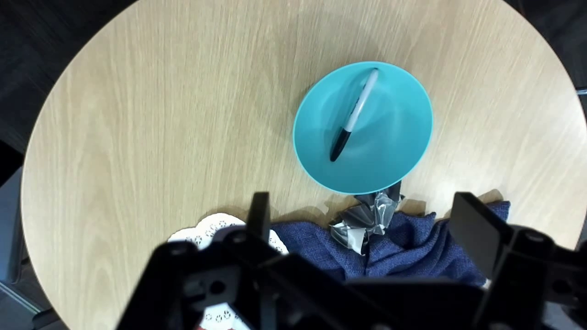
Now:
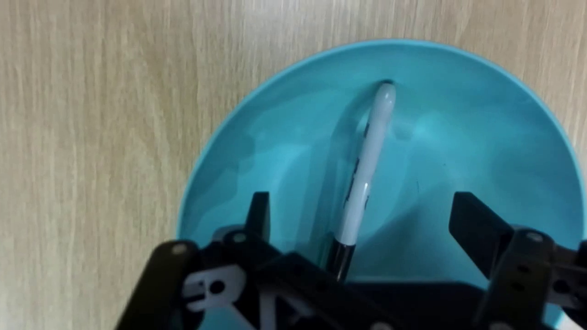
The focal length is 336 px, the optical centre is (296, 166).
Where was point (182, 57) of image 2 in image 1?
[291, 43]
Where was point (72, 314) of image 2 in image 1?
[226, 147]
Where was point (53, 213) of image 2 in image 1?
[225, 103]
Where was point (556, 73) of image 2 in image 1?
[449, 69]
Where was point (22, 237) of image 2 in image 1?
[210, 111]
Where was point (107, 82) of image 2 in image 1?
[258, 49]
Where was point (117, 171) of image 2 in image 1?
[255, 88]
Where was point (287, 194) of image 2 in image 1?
[326, 108]
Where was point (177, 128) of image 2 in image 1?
[284, 73]
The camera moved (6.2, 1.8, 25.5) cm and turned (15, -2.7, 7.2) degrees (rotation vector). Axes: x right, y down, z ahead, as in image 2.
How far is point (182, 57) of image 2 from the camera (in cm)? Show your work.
Match in image 1: (291, 43)
Lens distortion: small
With the camera's turn undone = (291, 43) rotated by (-15, 2.7, -7.2) degrees = (298, 136)
Disparity in x = 298 - 182 = 116 px
Pixels from centre = 298 - 296 = 2 px
Depth = (focal length * move right - pixels from centre * move ahead) / disparity = (336 * 6.2 - 2 * 25.5) / 116 = (2083.2 - 51) / 116 = 2032.2 / 116 = 17.5 cm
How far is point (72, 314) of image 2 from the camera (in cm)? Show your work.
Match in image 1: (226, 147)
Lens distortion: small
With the camera's turn undone = (226, 147) rotated by (-15, 2.7, -7.2) degrees = (245, 244)
Disparity in x = 245 - 72 = 173 px
Pixels from centre = 245 - 296 = -51 px
Depth = (focal length * move right - pixels from centre * move ahead) / disparity = (336 * 6.2 - (-51) * 25.5) / 173 = (2083.2 - (-1300.5)) / 173 = 3383.7 / 173 = 19.6 cm
